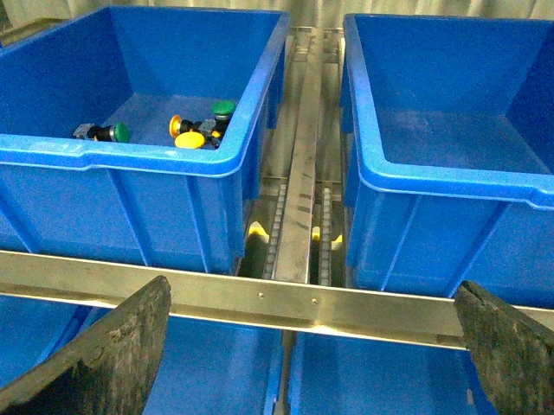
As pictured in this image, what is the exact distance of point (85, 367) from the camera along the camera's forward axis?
2.56 inches

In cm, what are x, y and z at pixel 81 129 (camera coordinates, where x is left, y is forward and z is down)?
(32.1, 56.3, -13.6)

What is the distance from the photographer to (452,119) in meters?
0.672

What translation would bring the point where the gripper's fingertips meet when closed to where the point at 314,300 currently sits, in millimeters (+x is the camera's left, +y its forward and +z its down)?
(-29, 244, 67)

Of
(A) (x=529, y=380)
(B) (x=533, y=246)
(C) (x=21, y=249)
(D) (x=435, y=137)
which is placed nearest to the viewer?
(A) (x=529, y=380)

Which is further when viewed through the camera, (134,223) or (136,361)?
(134,223)

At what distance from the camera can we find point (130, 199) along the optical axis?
0.314 metres

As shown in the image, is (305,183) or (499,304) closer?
(499,304)

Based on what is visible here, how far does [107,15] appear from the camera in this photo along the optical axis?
62.8 cm

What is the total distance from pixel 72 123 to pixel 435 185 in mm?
568

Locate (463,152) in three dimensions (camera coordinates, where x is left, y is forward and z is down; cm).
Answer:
(-32.0, 59.1, -10.2)

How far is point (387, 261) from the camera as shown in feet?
1.096

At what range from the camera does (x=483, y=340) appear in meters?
0.086

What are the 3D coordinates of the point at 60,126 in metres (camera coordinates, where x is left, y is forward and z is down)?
(0.344, 0.542, -0.135)

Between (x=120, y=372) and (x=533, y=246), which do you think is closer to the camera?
(x=120, y=372)

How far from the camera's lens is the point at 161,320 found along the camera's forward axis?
9.3cm

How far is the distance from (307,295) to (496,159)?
1.465 ft

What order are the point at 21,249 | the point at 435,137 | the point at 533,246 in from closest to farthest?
the point at 533,246
the point at 21,249
the point at 435,137

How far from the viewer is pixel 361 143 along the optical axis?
28.7 centimetres

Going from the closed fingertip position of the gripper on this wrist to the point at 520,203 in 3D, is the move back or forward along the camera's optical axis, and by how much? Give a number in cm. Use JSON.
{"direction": "forward", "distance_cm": 15.5}

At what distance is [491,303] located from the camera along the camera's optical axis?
0.280 feet

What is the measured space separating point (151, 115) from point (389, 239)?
53.4cm

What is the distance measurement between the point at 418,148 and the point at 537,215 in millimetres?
355

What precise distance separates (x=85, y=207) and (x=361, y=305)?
0.929 feet

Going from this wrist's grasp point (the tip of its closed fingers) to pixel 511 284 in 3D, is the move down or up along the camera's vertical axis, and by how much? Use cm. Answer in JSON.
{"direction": "down", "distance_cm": 4.9}

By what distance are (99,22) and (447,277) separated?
2.247 feet

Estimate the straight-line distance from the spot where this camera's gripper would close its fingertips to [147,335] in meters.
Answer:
0.045
